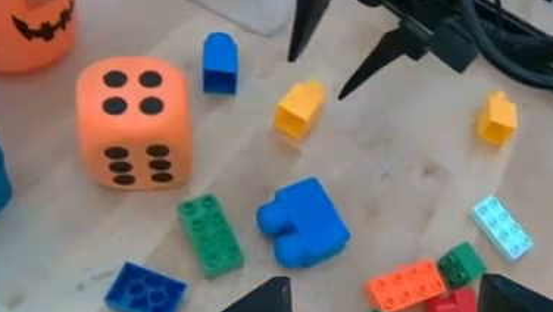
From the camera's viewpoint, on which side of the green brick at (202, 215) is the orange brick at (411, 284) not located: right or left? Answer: left
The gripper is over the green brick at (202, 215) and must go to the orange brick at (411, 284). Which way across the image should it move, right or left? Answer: right
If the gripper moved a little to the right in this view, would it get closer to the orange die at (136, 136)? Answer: no
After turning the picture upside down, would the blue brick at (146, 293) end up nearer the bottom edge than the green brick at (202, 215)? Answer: no
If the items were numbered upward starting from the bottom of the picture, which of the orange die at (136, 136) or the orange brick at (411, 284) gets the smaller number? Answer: the orange brick
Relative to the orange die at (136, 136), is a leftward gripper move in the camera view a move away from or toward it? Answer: toward
